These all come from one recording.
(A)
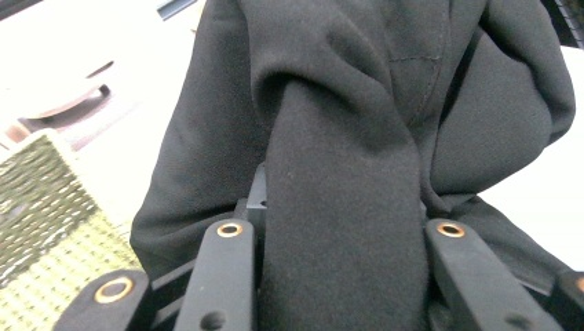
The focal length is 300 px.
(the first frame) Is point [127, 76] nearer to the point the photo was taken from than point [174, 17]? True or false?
false
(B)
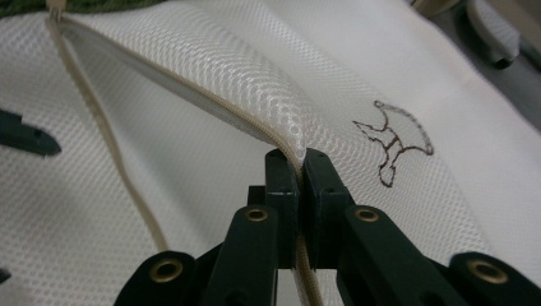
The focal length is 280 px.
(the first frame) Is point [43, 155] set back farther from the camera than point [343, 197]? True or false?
true
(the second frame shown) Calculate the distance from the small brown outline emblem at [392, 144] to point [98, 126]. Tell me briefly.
The distance of the small brown outline emblem at [392, 144] from point [98, 126] is about 23 centimetres.
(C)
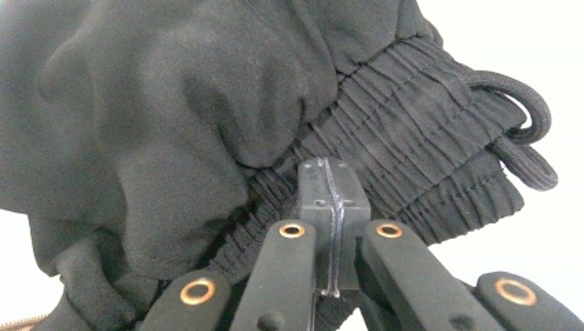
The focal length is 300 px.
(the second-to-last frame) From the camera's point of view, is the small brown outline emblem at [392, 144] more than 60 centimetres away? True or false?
false
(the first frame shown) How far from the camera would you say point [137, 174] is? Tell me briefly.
Looking through the camera, point [137, 174] is about 41 centimetres away.
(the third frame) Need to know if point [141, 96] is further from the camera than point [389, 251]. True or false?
true
